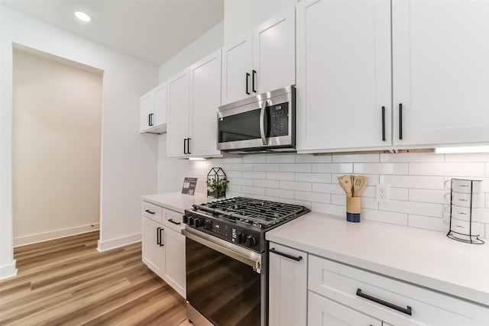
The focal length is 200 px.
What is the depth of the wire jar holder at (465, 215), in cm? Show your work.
Edges: (469, 178), (465, 242)
Actual size parallel to the image plane ~ 32.6 cm
Apparent size = sqrt((469 - 465)**2 + (242 - 178)**2) = 64 px
Depth = focal length * actual size / apparent size = 200 * 32.6 / 64 = 101.9 cm
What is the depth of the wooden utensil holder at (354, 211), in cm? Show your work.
Edges: (353, 196), (353, 222)
Actual size parallel to the image plane ~ 17.6 cm
Apparent size = 222 - 196 = 26 px
Depth = focal length * actual size / apparent size = 200 * 17.6 / 26 = 135.4 cm
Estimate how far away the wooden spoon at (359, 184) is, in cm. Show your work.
Edges: (359, 175), (359, 196)
Actual size parallel to the image plane ~ 14.9 cm
Apparent size = 196 - 175 = 21 px
Depth = focal length * actual size / apparent size = 200 * 14.9 / 21 = 141.9 cm
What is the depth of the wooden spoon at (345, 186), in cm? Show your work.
Edges: (344, 175), (349, 197)
Actual size parallel to the image plane ~ 15.7 cm
Apparent size = sqrt((349 - 344)**2 + (197 - 175)**2) = 23 px
Depth = focal length * actual size / apparent size = 200 * 15.7 / 23 = 136.5 cm
